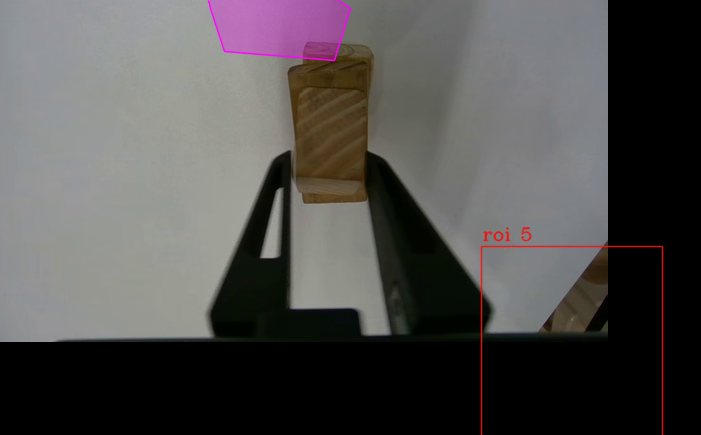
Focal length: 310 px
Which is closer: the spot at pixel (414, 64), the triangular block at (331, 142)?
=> the triangular block at (331, 142)
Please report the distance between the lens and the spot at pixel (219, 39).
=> 148 millimeters
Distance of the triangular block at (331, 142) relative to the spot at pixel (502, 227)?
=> 154 millimeters
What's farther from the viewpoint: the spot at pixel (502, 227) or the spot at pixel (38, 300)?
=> the spot at pixel (38, 300)
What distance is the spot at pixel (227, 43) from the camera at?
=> 149 millimeters
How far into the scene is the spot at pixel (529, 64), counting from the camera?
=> 144 millimeters
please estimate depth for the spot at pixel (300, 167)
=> 110 millimeters
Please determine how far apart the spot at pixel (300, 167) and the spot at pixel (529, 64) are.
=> 124 millimeters
